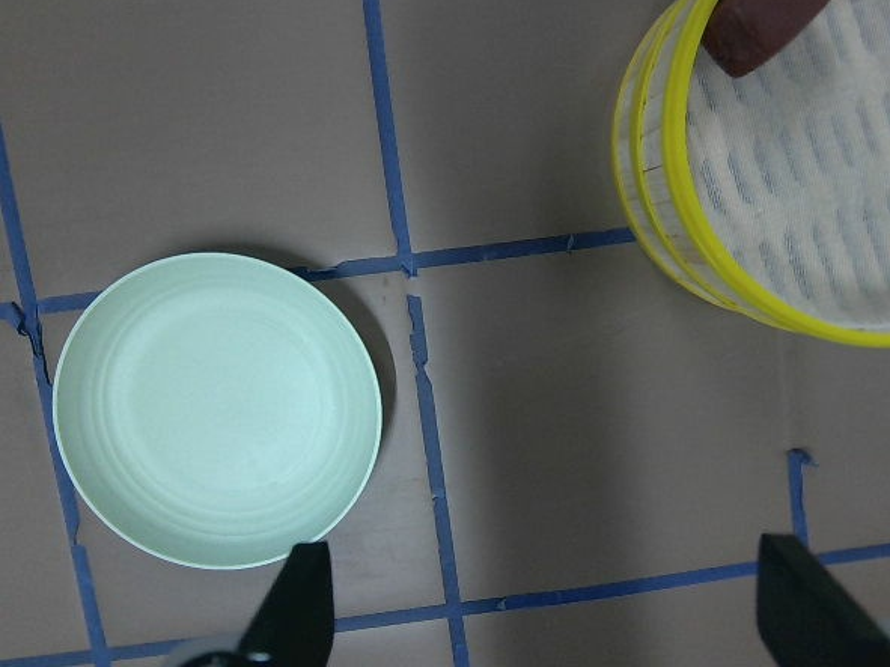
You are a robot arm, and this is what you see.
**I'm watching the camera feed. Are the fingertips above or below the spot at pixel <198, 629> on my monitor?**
Above

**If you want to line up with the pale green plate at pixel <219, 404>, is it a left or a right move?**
Left

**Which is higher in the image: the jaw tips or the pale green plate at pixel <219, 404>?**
The pale green plate at pixel <219, 404>

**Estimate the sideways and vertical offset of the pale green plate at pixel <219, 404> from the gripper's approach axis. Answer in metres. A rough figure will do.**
Left 0.19 metres, down 0.04 metres

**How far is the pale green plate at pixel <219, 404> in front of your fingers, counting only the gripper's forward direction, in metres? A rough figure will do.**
0.29 metres

